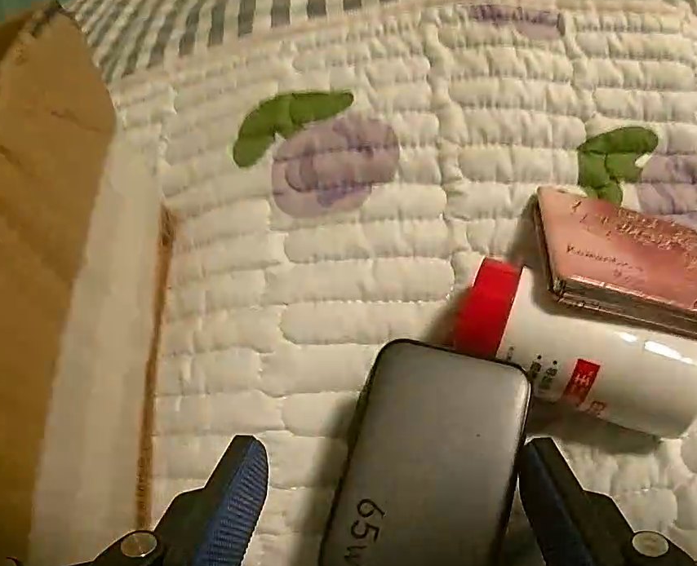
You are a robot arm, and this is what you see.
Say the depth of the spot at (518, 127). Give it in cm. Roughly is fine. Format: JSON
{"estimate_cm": 18}
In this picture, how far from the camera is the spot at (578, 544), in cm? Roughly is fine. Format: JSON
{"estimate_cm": 7}
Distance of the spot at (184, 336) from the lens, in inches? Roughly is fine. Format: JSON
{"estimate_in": 7}
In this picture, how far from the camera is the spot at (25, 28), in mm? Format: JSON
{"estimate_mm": 103}
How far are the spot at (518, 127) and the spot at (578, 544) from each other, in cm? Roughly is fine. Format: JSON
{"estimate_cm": 15}
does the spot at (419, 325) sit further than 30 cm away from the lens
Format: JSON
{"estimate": false}
